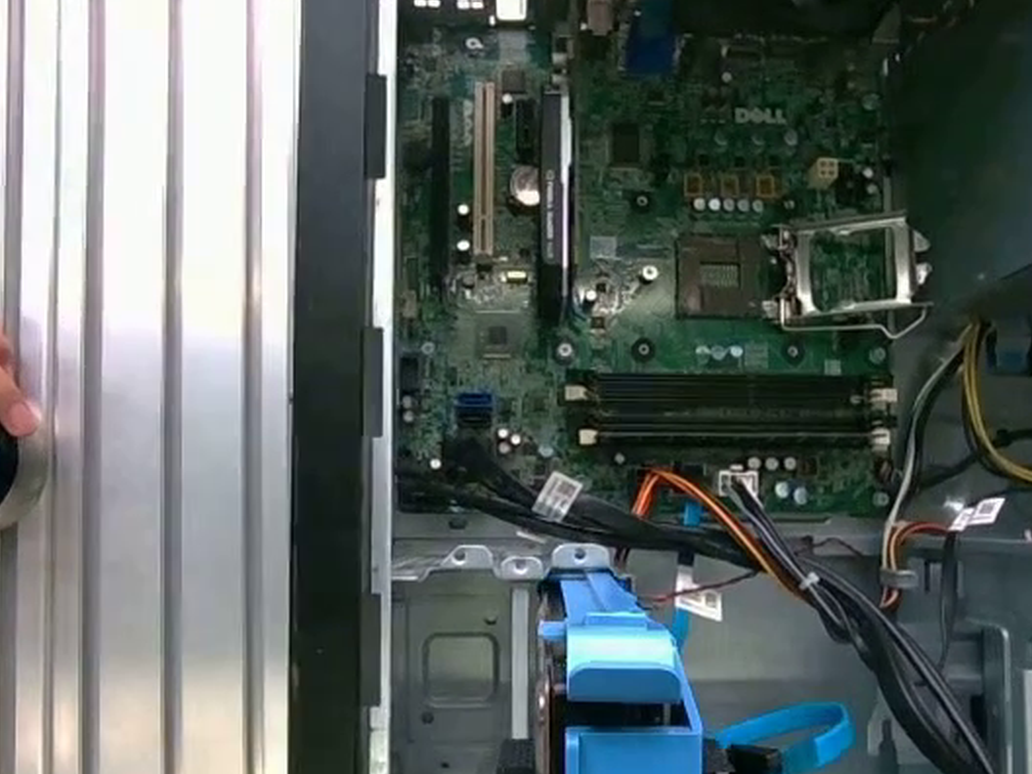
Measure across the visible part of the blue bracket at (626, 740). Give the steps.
Actual span ≈ 2.1 cm
Edges: (566, 746), (702, 733)
Span in the image = √((702 - 566)² + (746 - 733)²) = 137 px
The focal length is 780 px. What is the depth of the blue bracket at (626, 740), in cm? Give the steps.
Distance from the camera = focal length × actual span / span in the image = 780 × 2.1 / 137 = 12.0 cm
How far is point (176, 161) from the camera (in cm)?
39.5
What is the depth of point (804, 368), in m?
0.385
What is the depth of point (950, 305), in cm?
35.0
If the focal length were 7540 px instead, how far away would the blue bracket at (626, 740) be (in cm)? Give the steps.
Distance from the camera = focal length × actual span / span in the image = 7540 × 2.1 / 137 = 115.6 cm
